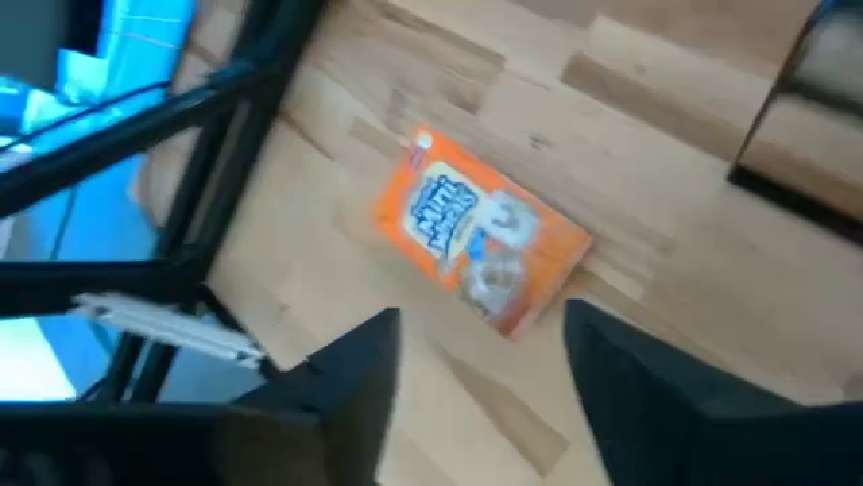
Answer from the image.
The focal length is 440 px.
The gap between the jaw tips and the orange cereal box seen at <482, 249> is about 7.4 inches.
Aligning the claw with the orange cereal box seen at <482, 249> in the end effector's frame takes 0.7 inches right and 2.1 inches down.
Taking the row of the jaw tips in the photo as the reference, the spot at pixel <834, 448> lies below it.
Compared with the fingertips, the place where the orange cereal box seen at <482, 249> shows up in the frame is higher.
